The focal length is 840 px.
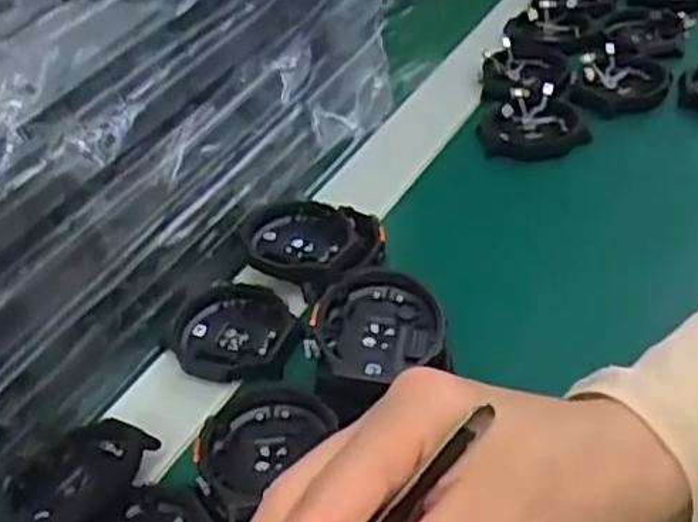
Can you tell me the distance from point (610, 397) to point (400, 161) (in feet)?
0.97

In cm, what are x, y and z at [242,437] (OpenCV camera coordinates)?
(-3.8, 6.3, 29.9)

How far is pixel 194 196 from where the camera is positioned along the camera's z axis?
0.36 metres

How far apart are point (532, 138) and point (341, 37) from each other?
11.8cm

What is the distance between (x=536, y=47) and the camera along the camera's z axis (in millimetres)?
513

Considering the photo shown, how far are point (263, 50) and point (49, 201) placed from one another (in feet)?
0.40

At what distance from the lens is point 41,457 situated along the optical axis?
31.1cm

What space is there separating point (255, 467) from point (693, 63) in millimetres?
351

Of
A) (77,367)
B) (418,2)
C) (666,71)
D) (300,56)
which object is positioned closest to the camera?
(77,367)

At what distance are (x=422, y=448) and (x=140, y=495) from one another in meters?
0.12

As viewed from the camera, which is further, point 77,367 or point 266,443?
point 77,367

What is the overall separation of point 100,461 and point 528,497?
164mm

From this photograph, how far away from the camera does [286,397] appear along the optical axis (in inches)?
12.00

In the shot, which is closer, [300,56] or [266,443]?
[266,443]

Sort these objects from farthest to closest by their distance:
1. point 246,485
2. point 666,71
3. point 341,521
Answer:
point 666,71 → point 246,485 → point 341,521

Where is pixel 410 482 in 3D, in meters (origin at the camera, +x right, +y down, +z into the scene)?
(0.016, 0.057, 0.216)

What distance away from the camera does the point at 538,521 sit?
21.1 cm

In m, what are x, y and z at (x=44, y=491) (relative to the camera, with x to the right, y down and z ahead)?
(-0.107, 0.081, 0.298)

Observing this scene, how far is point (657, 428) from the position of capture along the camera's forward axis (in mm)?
232

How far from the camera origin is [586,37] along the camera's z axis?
0.52 meters

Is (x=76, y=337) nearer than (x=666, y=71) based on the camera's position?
Yes

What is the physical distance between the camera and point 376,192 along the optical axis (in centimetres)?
53.3

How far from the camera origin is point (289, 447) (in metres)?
0.30
